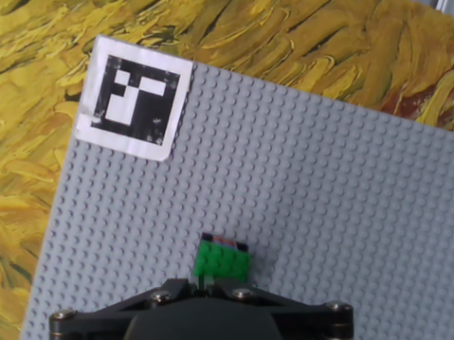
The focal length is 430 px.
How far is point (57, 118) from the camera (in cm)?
29.1
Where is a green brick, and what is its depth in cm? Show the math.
Location: (221, 261)
Edge pixels: (196, 258), (250, 264)
Apparent size = sqrt((250 - 196)^2 + (264 - 258)^2) = 54 px
Physical size: about 3.4 cm
Depth = focal length * physical size / apparent size = 430 * 3.4 / 54 = 27.1 cm
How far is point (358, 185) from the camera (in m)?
0.294
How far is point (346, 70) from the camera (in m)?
0.292
